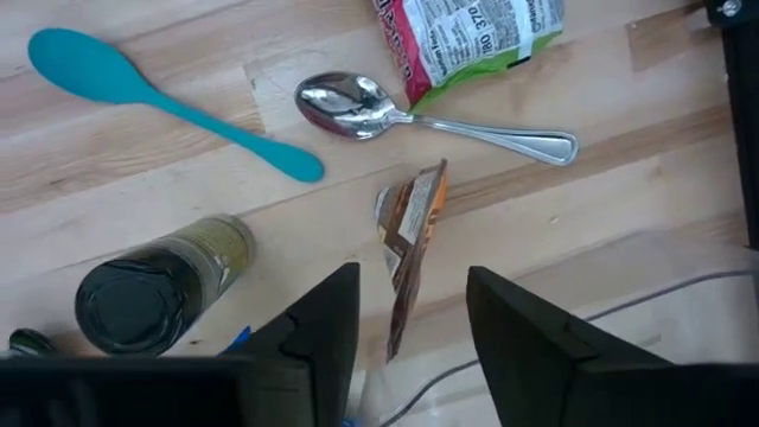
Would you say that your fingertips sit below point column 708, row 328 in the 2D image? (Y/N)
N.
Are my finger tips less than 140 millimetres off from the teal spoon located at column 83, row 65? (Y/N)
N.
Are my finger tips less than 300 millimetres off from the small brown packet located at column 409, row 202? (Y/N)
Y.
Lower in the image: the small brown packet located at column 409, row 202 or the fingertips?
The fingertips.
